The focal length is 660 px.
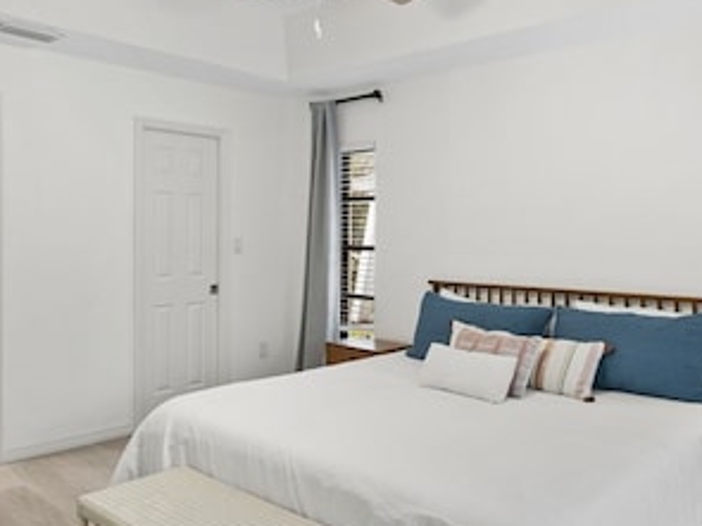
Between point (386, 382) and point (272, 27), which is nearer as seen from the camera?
point (386, 382)

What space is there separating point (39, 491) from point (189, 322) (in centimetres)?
160

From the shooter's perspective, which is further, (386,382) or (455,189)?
(455,189)

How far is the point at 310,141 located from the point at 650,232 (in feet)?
9.49

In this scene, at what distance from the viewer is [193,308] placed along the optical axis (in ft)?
16.6

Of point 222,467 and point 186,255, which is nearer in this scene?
point 222,467

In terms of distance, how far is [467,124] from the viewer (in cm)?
438

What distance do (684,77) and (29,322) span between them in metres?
4.03

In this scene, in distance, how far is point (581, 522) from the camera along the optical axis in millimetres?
1814

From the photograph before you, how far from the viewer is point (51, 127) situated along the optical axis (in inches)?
168

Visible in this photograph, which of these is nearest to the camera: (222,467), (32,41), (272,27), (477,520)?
(477,520)

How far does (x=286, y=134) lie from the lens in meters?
5.50

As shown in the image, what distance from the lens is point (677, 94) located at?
133 inches

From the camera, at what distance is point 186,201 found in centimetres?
496

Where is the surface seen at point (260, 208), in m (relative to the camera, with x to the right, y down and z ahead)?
(-0.70, -0.44, 5.37)

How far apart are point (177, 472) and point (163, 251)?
2.49m

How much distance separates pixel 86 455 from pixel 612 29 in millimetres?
3978

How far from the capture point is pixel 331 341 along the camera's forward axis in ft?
16.5

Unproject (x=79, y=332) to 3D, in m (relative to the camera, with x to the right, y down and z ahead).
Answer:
(-1.71, 0.43, 4.44)

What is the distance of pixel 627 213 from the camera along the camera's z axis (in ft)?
11.8

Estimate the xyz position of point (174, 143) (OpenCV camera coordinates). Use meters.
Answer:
(-1.24, -0.86, 4.87)

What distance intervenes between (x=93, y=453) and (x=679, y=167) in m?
3.84

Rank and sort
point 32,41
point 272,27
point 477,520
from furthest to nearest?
point 272,27 → point 32,41 → point 477,520
